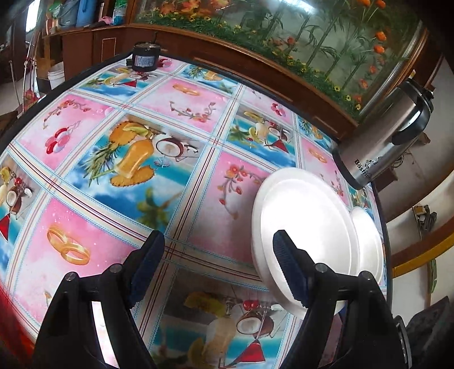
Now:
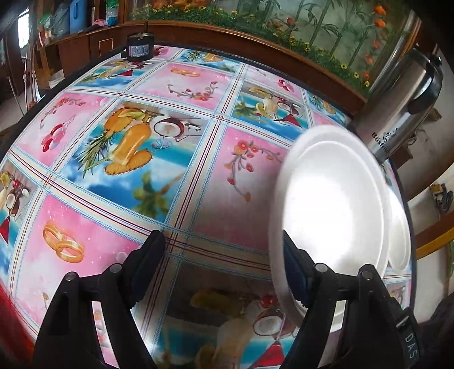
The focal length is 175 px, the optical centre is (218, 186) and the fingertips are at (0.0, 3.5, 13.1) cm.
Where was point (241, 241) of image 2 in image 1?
[229, 253]
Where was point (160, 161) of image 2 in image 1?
[161, 178]
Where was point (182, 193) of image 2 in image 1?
[180, 209]
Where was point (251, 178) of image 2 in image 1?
[240, 200]
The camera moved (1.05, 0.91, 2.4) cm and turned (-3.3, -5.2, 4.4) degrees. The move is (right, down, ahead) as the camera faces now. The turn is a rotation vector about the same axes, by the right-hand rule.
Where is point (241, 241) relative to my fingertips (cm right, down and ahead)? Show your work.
Match in image 1: (229, 253)
Lens distortion: small
Corrected for the turn = (229, 253) rotated by (3.3, 5.2, -4.4) degrees = (249, 241)
Parallax in x = 249 - 241 = 8 px, too small to triangulate
Estimated depth ≈ 13.3 cm
Right of the camera ≈ 1.8 cm
Down from the camera ≈ 4.4 cm
From the fingertips = (right, down, depth) - fingertips = (1.8, 4.4, 13.3) - (0.0, 3.5, 13.1) = (1.8, 0.9, 0.2) cm
Is that point where the fingertips would close? yes
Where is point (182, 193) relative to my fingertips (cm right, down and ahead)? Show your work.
Match in image 1: (180, 209)
Lens distortion: small
Corrected for the turn = (180, 209) rotated by (3.3, 5.2, -4.4) degrees = (198, 201)
Parallax in x = 198 - 182 = 16 px
Pixels from centre = 198 - 218 = -20 px
Depth = (focal length * move right - pixels from centre * move ahead) / parallax = (175 * 1.05 - (-20) * 2.4) / 16 = (183.75 - (-48)) / 16 = 231.75 / 16 = 14.5 cm
Right of the camera = (x - centre x) * depth / focal length = (182 - 218) * 14.5 / 175 = -3.0 cm
Down from the camera = (y - centre y) * depth / focal length = (193 - 186) * 14.5 / 175 = 0.6 cm
From the fingertips = (right, down, depth) - fingertips = (-3.0, 0.6, 14.5) - (0.0, 3.5, 13.1) = (-3.0, -2.9, 1.4) cm
Is that point where the fingertips would close? no
